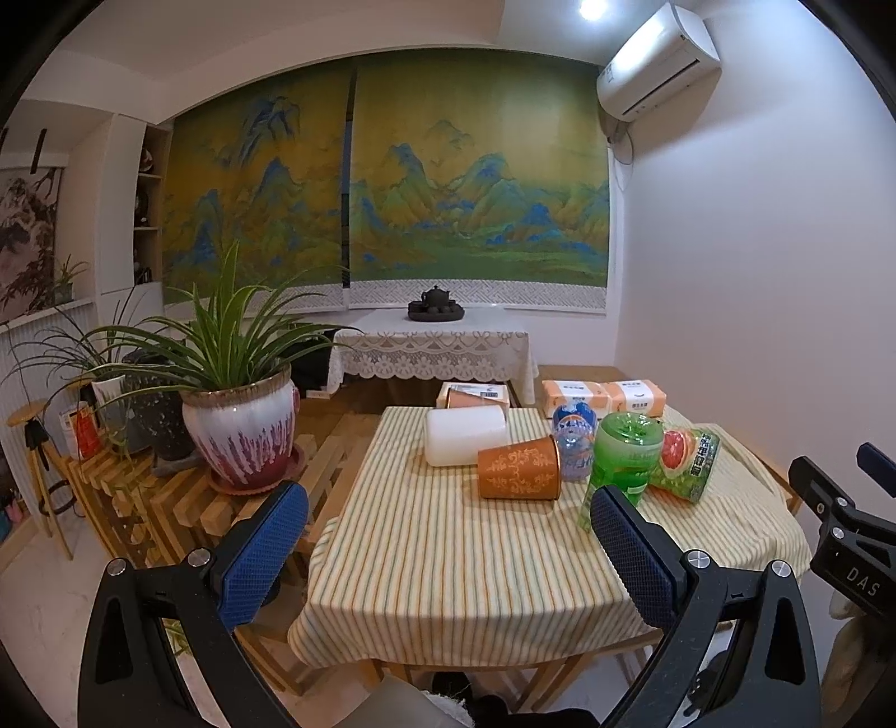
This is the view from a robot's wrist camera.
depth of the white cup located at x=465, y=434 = 40 cm
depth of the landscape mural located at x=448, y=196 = 169 cm
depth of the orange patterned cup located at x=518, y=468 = 34 cm
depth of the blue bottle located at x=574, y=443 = 39 cm
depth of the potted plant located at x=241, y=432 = 34 cm
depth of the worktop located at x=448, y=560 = 28 cm
